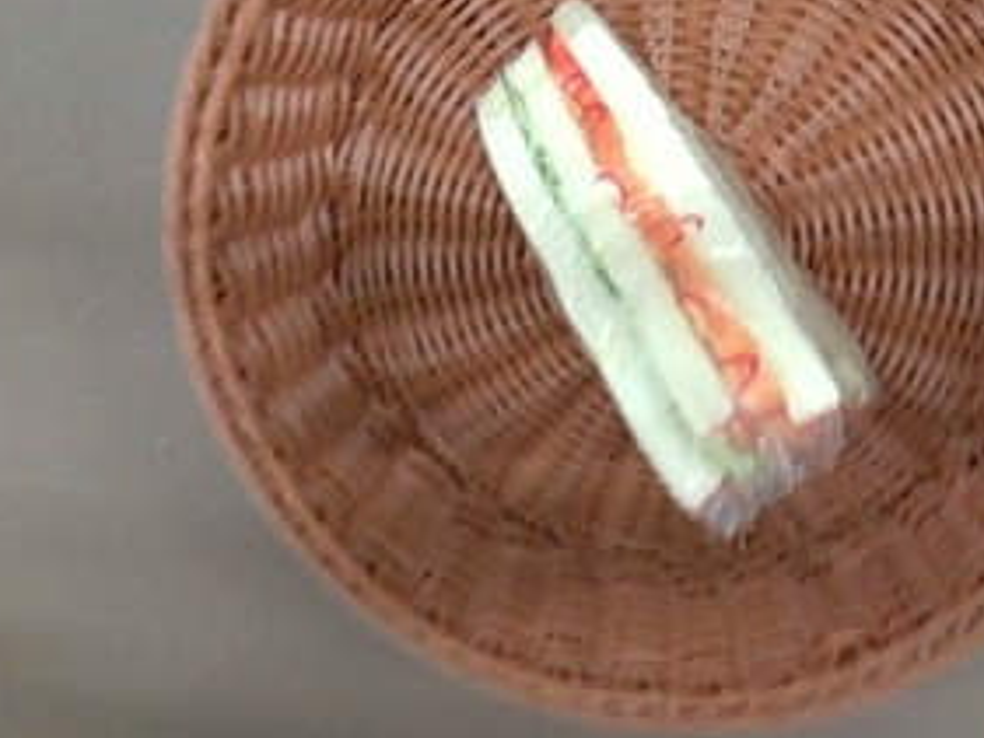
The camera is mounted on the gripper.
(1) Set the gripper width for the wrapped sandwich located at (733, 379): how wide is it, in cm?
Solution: 5.5 cm
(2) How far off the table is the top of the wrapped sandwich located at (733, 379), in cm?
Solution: Its top is 13.1 cm up.
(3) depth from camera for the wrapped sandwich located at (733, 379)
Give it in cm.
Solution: Looks like 32.2 cm.
